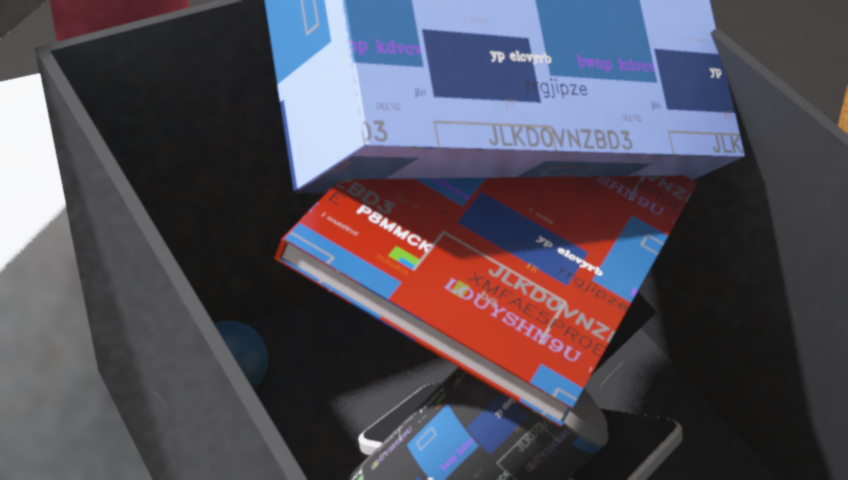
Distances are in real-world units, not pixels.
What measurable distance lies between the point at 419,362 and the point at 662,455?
0.216 m

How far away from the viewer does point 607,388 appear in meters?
0.834

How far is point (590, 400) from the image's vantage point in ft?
2.078

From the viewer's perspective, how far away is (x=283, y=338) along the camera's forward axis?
0.862 metres

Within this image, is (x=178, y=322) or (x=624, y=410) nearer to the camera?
(x=178, y=322)

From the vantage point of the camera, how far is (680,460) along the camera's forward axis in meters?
0.794

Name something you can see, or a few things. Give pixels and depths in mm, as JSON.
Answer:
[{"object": "book", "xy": [494, 267], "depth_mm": 617}]

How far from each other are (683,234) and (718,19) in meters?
2.143

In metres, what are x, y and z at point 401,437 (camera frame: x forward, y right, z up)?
(0.619, -0.009, -0.083)

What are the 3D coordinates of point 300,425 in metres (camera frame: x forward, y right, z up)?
(0.811, -0.068, -0.102)

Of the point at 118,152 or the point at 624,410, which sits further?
the point at 624,410

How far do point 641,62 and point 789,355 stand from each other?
0.172 meters

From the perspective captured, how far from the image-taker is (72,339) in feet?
2.837

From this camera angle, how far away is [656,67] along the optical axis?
68.8 cm

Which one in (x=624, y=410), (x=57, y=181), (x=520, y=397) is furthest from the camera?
(x=57, y=181)

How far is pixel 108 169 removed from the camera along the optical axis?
0.631 m

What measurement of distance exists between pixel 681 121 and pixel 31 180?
18.83 inches

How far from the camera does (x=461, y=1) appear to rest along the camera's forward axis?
63.4 cm
